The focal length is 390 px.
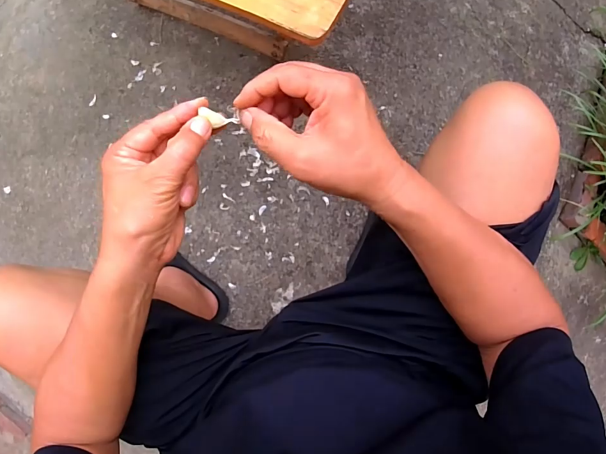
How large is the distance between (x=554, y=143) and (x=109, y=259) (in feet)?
1.42

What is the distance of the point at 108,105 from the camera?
30.51 inches

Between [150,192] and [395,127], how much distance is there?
631mm

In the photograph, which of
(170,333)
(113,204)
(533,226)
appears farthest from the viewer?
(170,333)

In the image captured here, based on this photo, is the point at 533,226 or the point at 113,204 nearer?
the point at 113,204

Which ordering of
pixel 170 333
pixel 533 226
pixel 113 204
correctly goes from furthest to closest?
pixel 170 333 → pixel 533 226 → pixel 113 204

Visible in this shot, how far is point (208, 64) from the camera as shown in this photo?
77.5cm

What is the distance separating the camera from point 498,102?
339 mm

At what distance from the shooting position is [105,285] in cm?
28.3

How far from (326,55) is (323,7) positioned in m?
0.55

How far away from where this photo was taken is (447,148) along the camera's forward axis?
1.276 ft

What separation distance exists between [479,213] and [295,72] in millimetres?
221

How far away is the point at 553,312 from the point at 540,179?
128 mm

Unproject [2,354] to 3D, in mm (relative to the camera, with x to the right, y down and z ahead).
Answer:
(-308, 138, 306)

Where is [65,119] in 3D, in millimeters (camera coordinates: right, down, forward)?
(-548, -257, 775)

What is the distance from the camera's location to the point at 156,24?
0.77 meters

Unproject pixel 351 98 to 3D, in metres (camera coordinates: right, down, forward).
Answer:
(0.036, -0.091, 0.268)

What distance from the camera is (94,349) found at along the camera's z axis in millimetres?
291

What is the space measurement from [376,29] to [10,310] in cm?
83.5

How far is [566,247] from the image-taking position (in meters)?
0.81

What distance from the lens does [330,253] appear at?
807 mm
